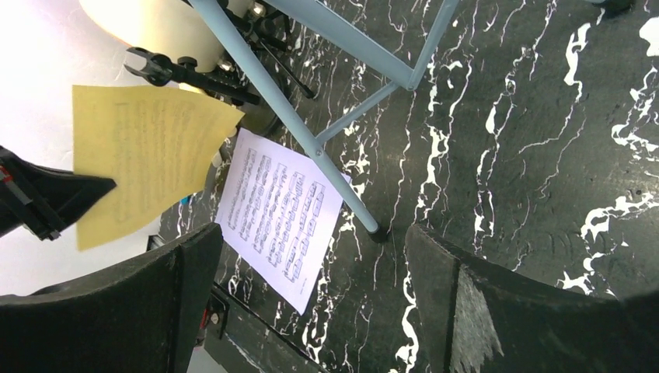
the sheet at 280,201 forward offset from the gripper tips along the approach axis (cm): 25.0
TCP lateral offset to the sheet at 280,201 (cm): left: 6.8
